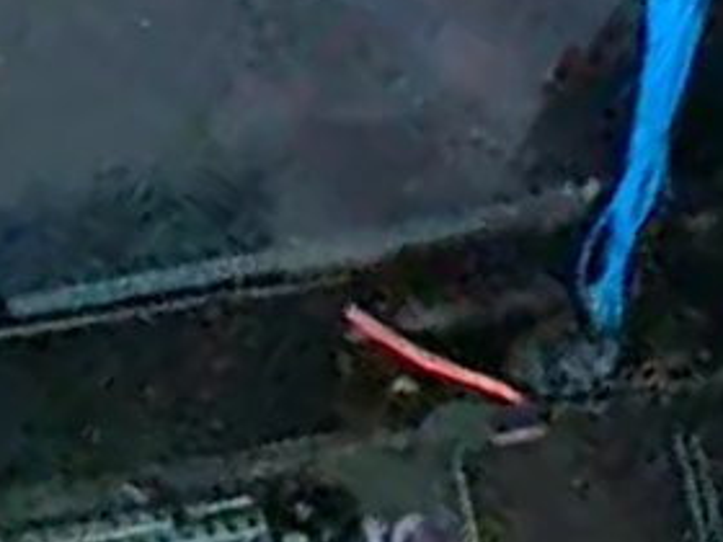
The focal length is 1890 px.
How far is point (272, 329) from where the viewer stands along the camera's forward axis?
1539 mm

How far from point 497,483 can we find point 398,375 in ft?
0.415

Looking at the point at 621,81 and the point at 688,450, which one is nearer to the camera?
the point at 621,81

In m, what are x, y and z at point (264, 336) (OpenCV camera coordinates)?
(-0.079, 0.054, 1.540)

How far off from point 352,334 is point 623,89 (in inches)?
12.74

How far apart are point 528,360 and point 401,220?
20.0cm

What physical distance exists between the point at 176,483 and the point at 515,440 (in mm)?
288

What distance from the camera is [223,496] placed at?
1.593 metres

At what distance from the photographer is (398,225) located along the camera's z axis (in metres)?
1.484

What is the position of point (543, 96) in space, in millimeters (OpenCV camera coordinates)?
(133, -127, 1390)

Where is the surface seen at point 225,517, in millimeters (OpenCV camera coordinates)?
(-115, 209, 1596)

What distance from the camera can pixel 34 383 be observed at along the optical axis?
150.6cm

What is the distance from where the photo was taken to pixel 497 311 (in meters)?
1.585

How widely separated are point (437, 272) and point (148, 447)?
28.1cm

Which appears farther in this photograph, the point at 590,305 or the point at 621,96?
the point at 590,305

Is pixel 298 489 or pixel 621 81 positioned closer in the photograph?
pixel 621 81

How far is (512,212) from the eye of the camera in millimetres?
1490

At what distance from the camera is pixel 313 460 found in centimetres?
159.7

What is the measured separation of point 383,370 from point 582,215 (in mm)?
212

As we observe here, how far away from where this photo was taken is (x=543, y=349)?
160.2cm

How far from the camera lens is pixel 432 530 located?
160.7 centimetres
